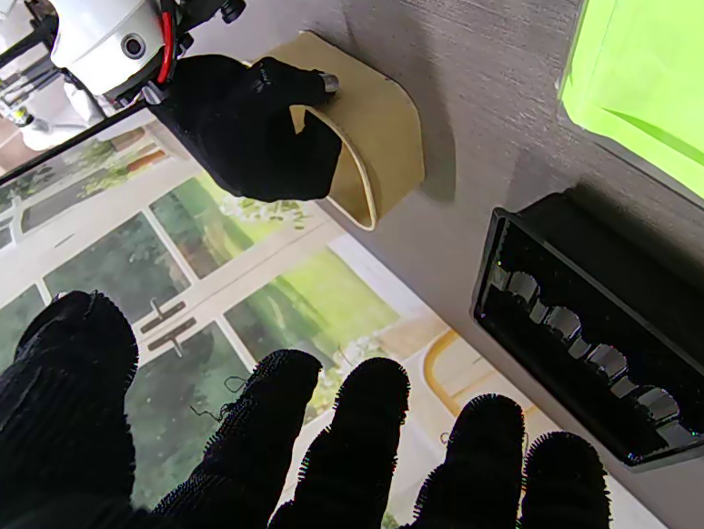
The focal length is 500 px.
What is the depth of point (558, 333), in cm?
30.5
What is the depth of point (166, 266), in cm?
73.2
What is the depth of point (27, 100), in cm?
232.6
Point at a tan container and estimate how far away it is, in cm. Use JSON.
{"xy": [371, 111], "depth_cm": 34.5}
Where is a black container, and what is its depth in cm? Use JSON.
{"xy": [642, 355], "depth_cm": 24.8}
